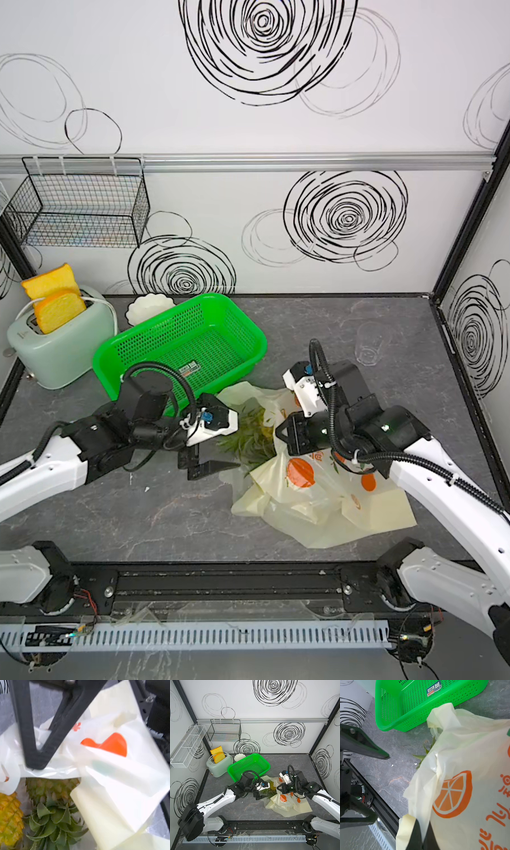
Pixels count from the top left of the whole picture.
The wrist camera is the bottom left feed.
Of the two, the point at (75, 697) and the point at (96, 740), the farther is the point at (96, 740).
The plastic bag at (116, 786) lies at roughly 147 mm from the camera.
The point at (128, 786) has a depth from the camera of 151 mm.
